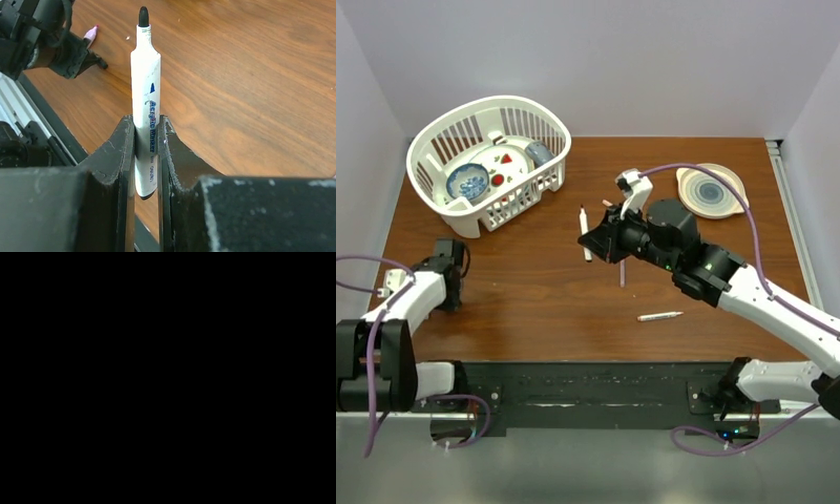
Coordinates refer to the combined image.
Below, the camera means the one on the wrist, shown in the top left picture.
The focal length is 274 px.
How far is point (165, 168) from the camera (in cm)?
8.5
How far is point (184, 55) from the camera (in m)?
0.472
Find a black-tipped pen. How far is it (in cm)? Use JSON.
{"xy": [145, 72], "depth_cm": 11.4}
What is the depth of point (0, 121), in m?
0.460
